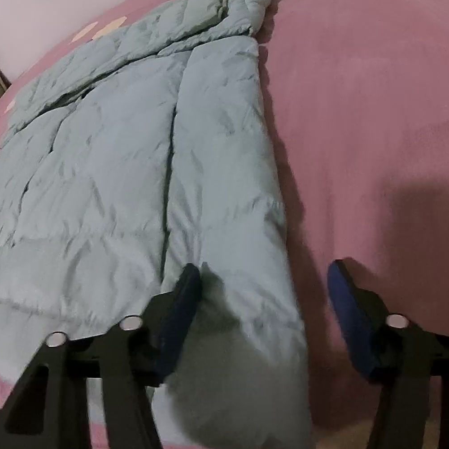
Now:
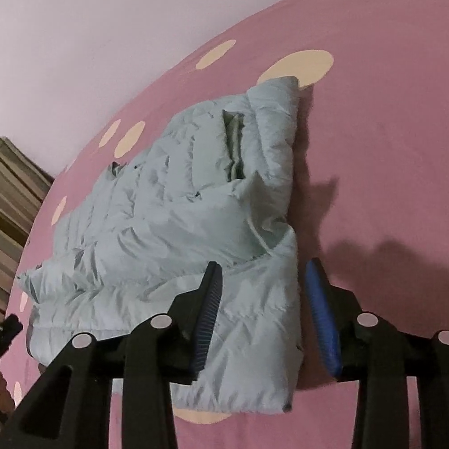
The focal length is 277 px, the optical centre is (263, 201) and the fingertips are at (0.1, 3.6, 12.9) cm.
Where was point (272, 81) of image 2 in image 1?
out of view
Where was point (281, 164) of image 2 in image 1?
[258, 9]
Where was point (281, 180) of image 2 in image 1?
[256, 15]
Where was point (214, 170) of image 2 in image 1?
[205, 10]
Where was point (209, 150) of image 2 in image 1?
[203, 0]
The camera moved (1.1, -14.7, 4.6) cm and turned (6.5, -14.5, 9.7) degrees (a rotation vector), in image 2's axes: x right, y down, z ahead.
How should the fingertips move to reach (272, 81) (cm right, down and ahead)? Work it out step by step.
In image 1: out of view, so can't triangulate
Depth ≈ 27.5 cm
Right of the camera ≈ 1.0 cm
Down from the camera ≈ -12.8 cm
From the fingertips = (right, down, depth) − fingertips = (1.0, -12.8, 27.5) − (0.1, 3.6, 12.9) = (0.9, -16.4, 14.6) cm
Would the fingertips close on that exact spot? no
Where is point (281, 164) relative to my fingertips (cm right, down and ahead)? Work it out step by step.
In image 1: (258, 9)
Lens distortion: too large to triangulate
Depth ≈ 21.0 cm
Right of the camera = (x − centre x) × depth / focal length = (281 − 263) × 21.0 / 277 = 1.4 cm
Down from the camera = (y − centre y) × depth / focal length = (164 − 201) × 21.0 / 277 = -2.8 cm
From the fingertips = (right, down, depth) − fingertips = (1.4, -2.8, 21.0) − (0.1, 3.6, 12.9) = (1.3, -6.4, 8.1) cm
Would the fingertips close on that exact spot? no
